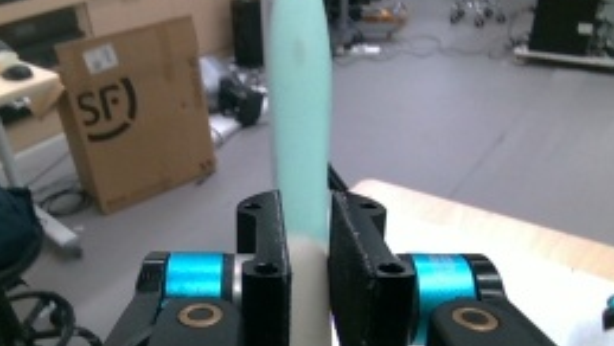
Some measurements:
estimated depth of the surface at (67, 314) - 1.29 metres
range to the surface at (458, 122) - 2.58 metres
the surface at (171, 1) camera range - 2.98 metres
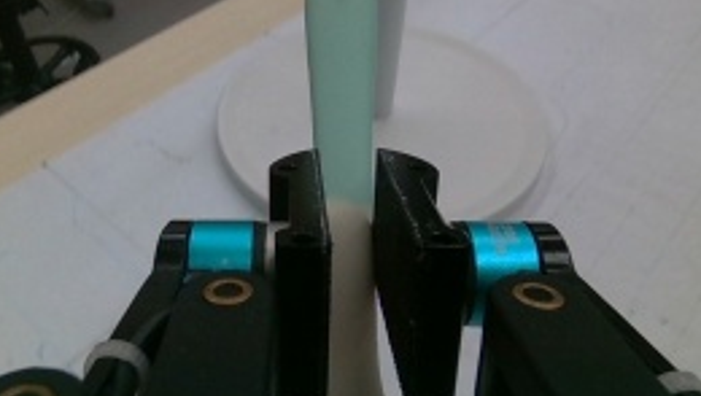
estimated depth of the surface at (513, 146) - 0.36 metres
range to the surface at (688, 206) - 0.35 metres
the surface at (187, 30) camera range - 0.46 metres
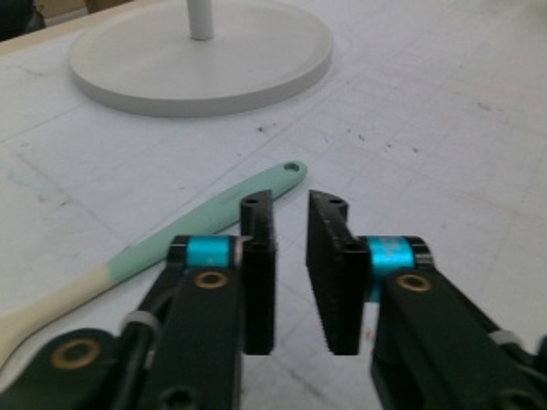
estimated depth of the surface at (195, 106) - 0.23 metres
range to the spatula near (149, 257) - 0.15 metres
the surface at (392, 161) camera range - 0.20 metres
